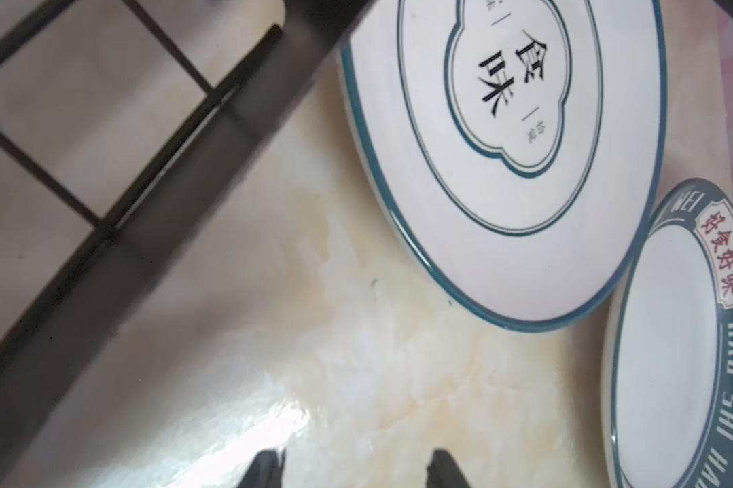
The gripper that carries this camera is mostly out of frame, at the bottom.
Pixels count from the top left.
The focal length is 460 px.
the plate at (682, 320) ahead of fingertips along the approach axis (inches)	6.9
lateral correction for the plate at (682, 320) (inches; use signs: + is right)	8.6
